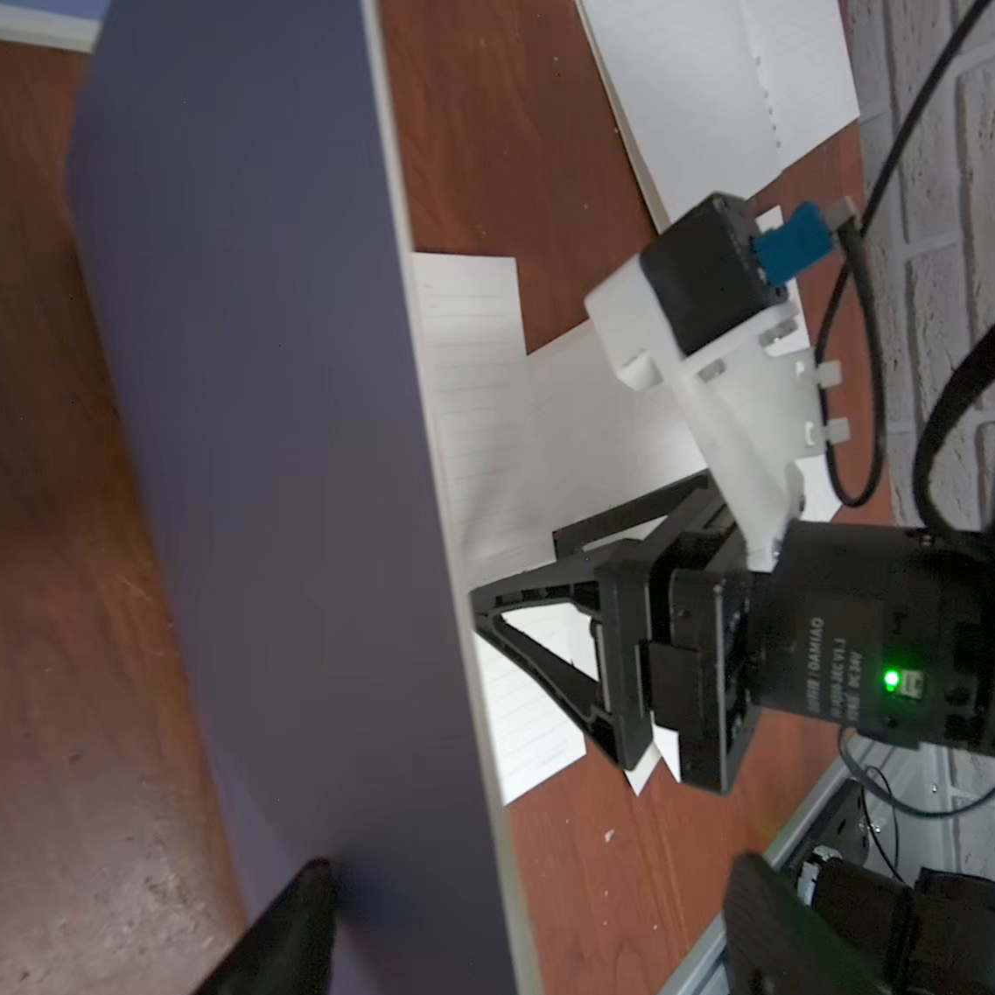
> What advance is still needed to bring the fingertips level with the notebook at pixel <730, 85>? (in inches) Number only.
14.3
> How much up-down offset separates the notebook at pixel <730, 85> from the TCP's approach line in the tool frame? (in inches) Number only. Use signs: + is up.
6.1
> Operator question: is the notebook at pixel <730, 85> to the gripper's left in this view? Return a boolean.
false
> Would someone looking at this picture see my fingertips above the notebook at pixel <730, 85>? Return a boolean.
false
